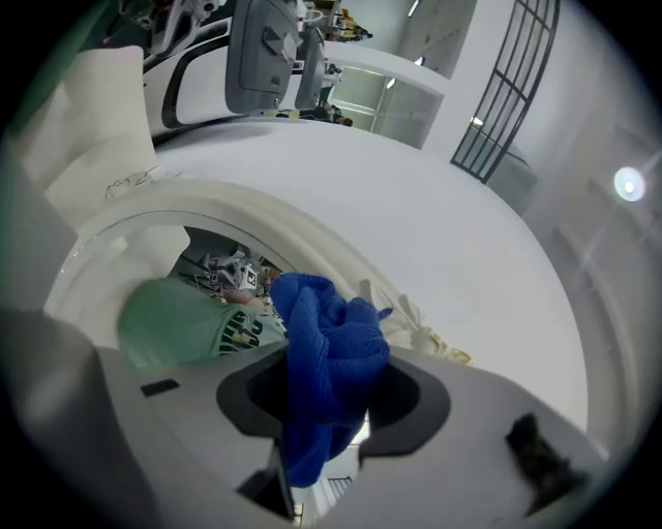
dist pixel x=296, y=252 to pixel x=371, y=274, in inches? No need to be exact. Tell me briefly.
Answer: Straight-line distance, pixel x=296, y=252 to pixel x=371, y=274: 3in.
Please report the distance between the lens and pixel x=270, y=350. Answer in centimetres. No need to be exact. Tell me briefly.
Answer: From where the picture was taken, pixel x=270, y=350 is about 8cm away.
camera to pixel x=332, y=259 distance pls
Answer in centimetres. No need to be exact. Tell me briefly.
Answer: The camera sees pixel x=332, y=259 at a depth of 13cm.
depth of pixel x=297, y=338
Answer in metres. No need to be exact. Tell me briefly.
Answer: The distance between the lens and pixel x=297, y=338 is 0.07m.
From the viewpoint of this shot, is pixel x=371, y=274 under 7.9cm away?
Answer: nope
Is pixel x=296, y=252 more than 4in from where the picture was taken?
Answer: yep
